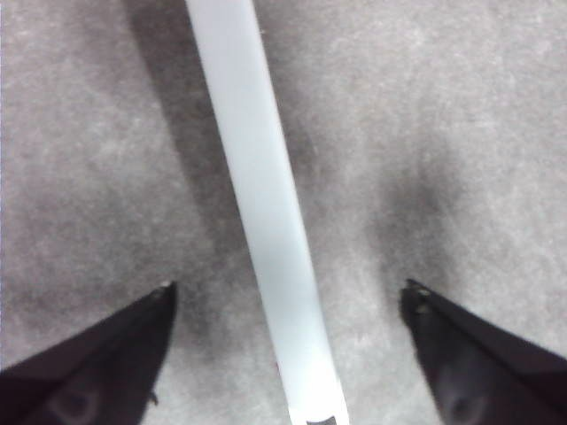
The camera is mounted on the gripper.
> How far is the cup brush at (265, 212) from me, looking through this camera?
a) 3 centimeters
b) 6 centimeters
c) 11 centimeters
c) 11 centimeters
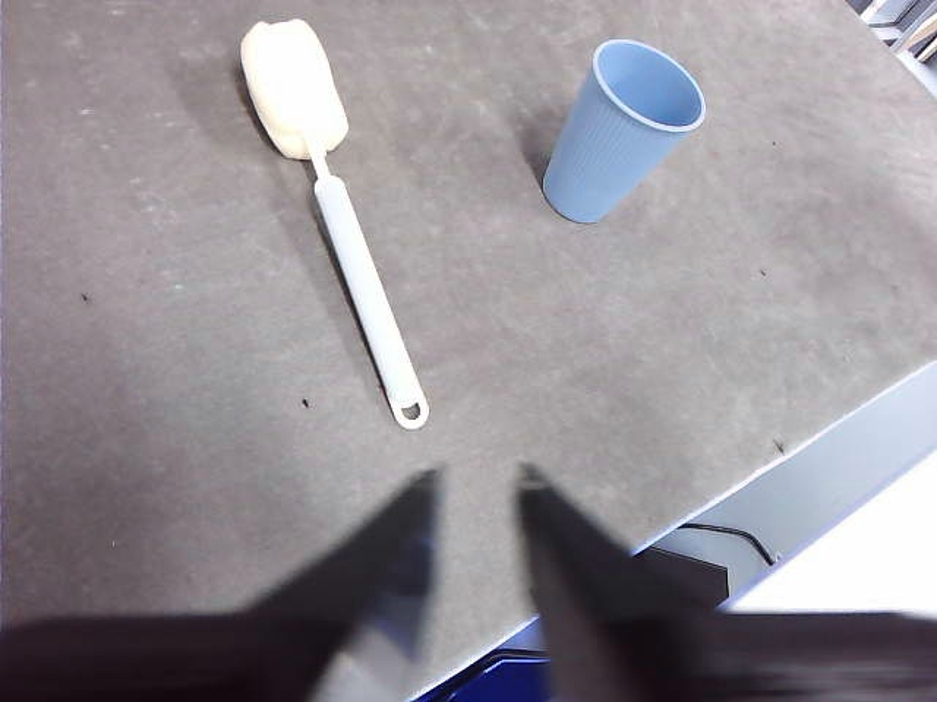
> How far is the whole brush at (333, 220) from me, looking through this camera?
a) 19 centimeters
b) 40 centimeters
b) 40 centimeters
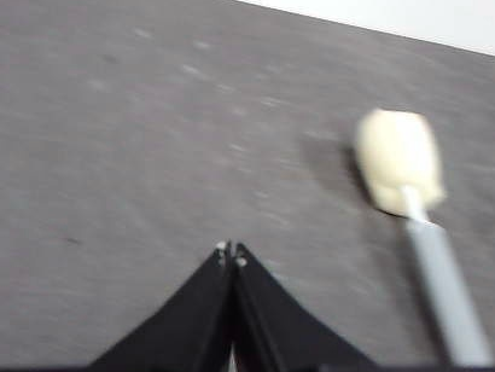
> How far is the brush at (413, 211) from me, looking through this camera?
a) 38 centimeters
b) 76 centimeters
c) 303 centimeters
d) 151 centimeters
a) 38 centimeters
